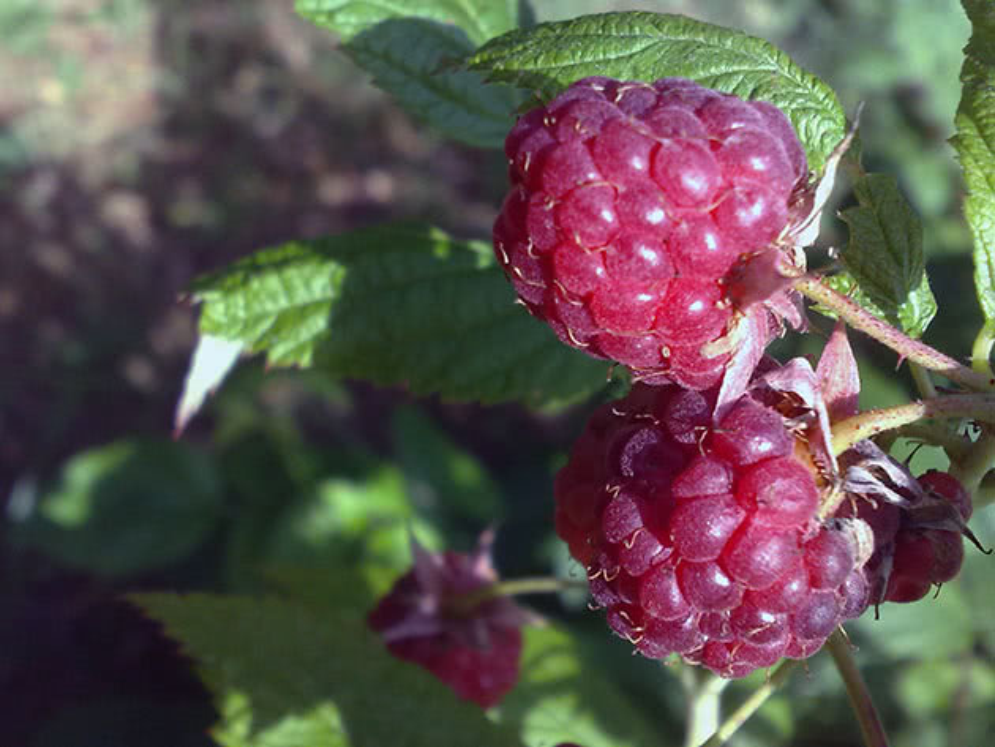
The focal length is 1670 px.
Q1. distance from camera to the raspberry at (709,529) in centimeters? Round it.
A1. 10

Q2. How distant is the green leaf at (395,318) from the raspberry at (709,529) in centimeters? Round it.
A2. 5

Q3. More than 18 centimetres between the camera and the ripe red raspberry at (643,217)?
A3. nope

